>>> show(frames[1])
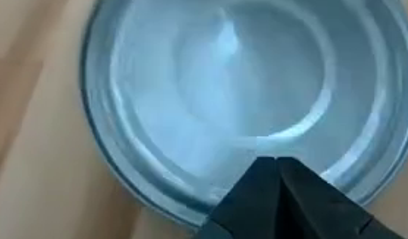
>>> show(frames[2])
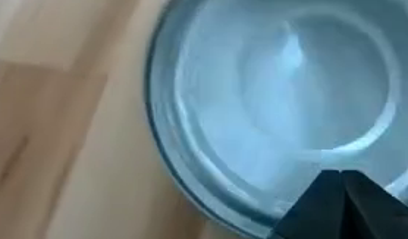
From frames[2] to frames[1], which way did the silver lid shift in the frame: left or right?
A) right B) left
B) left
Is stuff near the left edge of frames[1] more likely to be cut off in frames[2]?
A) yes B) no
B) no
